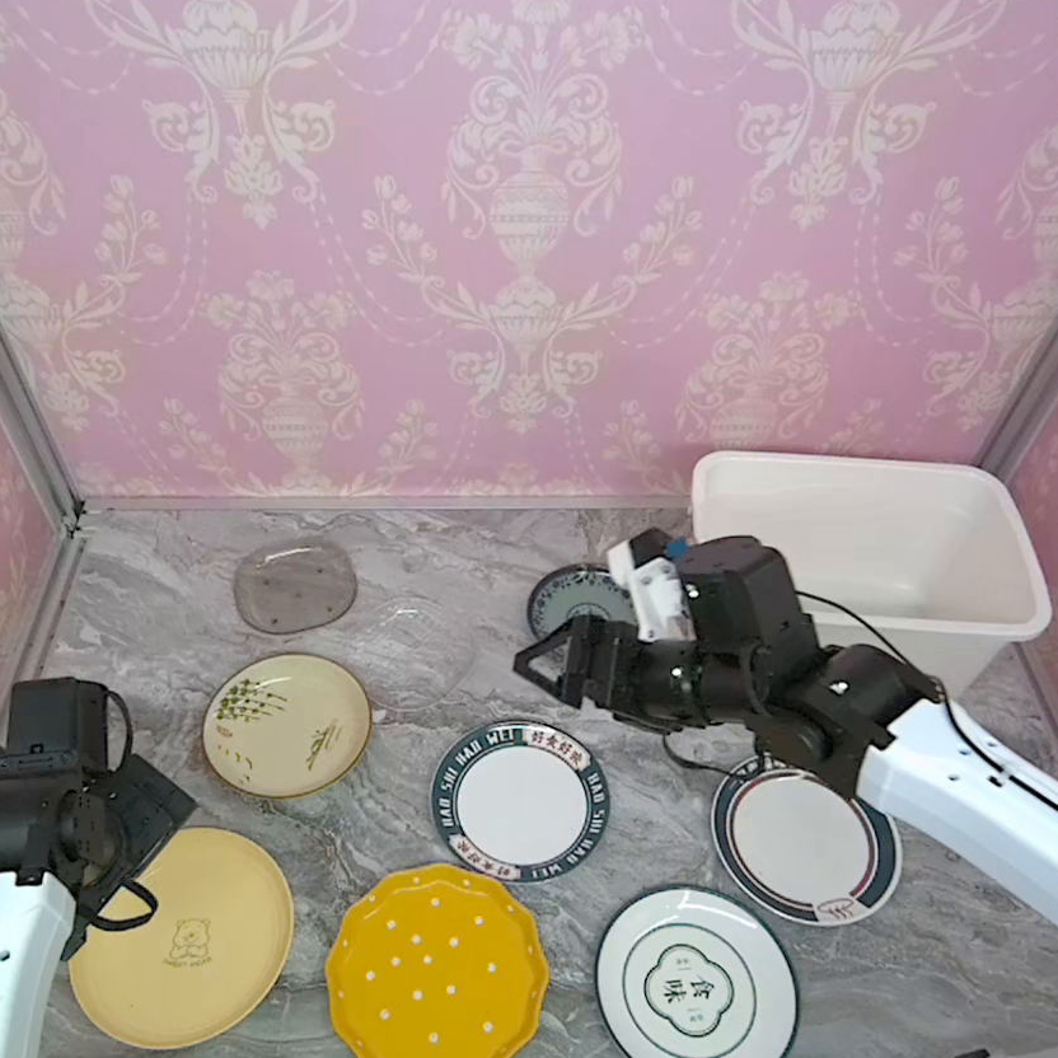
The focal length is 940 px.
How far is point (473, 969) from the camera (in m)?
0.85
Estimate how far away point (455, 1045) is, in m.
0.81
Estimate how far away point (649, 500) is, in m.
1.27
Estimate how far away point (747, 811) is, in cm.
96.1
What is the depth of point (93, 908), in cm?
66.2
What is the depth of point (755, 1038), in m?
0.82
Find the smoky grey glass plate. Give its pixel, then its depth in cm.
(286, 586), 115.1 cm
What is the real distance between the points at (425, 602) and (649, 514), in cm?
32.6
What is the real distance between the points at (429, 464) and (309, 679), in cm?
35.1
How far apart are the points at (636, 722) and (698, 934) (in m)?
0.29
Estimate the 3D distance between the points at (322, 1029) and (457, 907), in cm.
15.8
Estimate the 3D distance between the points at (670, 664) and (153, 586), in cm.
72.6
